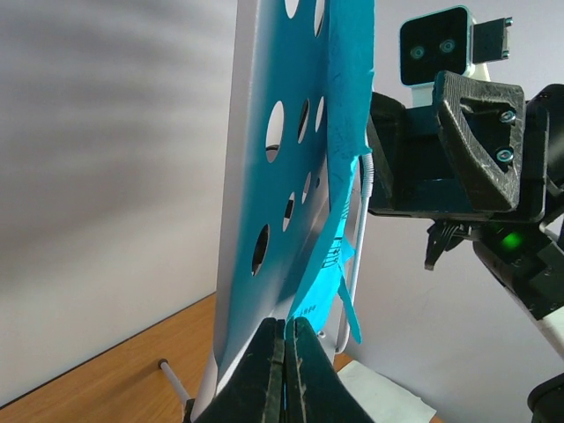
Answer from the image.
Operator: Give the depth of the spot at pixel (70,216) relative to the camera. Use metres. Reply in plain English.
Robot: The estimated depth of the spot at pixel (70,216) from the camera is 0.507 metres.
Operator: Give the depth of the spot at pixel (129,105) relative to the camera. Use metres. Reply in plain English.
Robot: The estimated depth of the spot at pixel (129,105) from the camera is 0.508 metres.
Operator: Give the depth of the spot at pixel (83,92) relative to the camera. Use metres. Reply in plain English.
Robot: The estimated depth of the spot at pixel (83,92) from the camera is 0.447 metres.
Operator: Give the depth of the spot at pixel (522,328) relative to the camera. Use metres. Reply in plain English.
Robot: The estimated depth of the spot at pixel (522,328) from the camera is 0.715 metres.
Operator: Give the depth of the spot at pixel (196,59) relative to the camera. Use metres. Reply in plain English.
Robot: The estimated depth of the spot at pixel (196,59) from the camera is 0.571 metres.
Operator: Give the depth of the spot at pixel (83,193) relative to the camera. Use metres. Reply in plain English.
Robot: The estimated depth of the spot at pixel (83,193) from the camera is 0.509 metres.
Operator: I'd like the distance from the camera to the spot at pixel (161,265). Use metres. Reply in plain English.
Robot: From where the picture was taken, the spot at pixel (161,265) is about 0.736 metres away.
